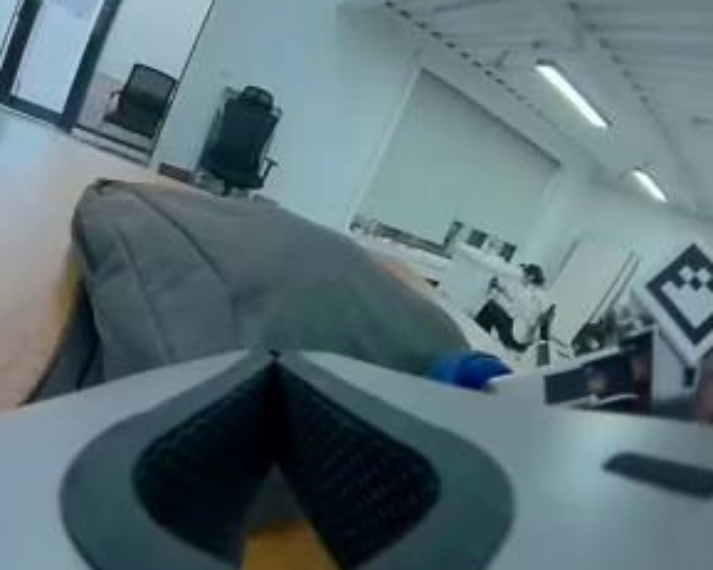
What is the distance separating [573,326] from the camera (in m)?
6.009

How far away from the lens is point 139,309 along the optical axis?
20.9 cm

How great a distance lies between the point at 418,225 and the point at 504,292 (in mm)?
1381

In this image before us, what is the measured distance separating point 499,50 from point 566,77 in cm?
109.6

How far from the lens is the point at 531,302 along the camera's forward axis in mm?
4543

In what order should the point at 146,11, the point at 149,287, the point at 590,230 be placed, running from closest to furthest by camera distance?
1. the point at 149,287
2. the point at 146,11
3. the point at 590,230

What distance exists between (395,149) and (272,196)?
1.618 m

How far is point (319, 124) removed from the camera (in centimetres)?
370.5

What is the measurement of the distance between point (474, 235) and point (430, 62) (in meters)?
2.548

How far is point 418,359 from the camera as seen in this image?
298 millimetres

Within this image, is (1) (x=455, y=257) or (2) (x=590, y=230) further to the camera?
(2) (x=590, y=230)

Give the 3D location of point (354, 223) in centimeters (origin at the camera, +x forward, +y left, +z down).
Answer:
(456.1, 1.8, -73.6)

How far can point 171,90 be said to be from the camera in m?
2.955

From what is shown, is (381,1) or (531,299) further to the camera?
(531,299)

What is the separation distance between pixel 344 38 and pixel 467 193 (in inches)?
109.50

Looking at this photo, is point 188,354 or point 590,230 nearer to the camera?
point 188,354

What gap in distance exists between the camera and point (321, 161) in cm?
393.1

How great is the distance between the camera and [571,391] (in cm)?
25.7

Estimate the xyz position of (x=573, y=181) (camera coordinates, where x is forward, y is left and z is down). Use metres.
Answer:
(6.013, -3.736, -1.528)

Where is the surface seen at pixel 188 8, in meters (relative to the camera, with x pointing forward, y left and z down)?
(2.768, 1.618, -2.724)

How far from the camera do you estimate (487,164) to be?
5.091 meters

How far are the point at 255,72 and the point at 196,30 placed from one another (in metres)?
0.807

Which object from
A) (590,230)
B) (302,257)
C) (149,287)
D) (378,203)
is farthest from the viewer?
(590,230)
